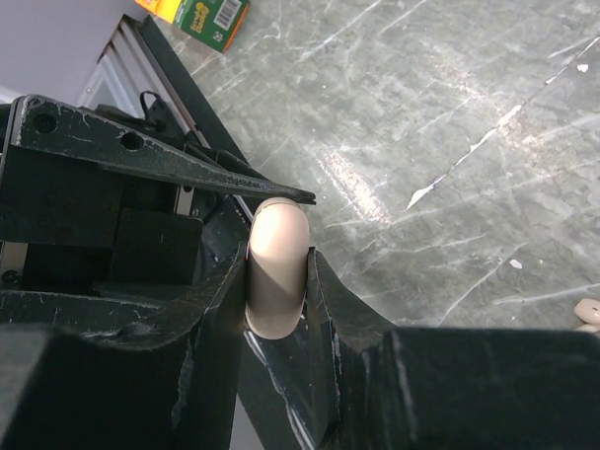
remaining stroke from the fingertips to the carton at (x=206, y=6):
14.5 inches
sideways offset of the carton from fingertips:
3.6 inches left
